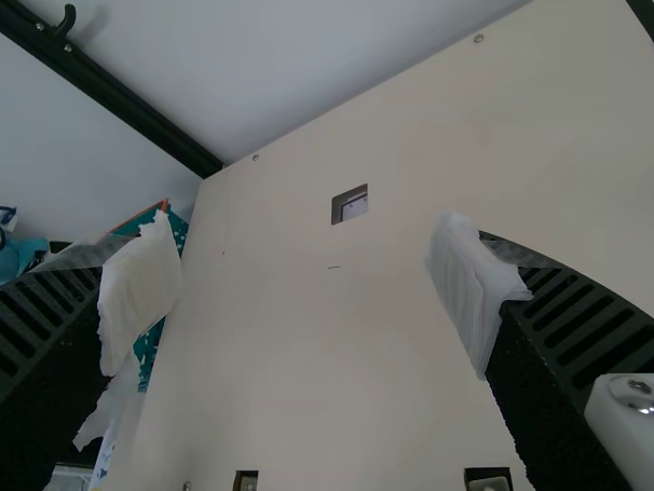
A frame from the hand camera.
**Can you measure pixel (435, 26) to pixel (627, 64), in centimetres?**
Approx. 29.3 centimeters

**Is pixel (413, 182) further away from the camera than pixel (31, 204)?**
No

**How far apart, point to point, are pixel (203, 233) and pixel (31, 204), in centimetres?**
Approx. 59.1 centimeters

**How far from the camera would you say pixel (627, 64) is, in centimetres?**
Approx. 45.1 centimeters

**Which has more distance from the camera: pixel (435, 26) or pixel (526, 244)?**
Pixel (435, 26)

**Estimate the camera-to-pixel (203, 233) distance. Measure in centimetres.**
Approx. 81.7 centimeters

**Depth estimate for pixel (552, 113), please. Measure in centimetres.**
Approx. 47.8 centimeters

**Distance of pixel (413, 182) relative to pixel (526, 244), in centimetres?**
Approx. 17.4 centimeters

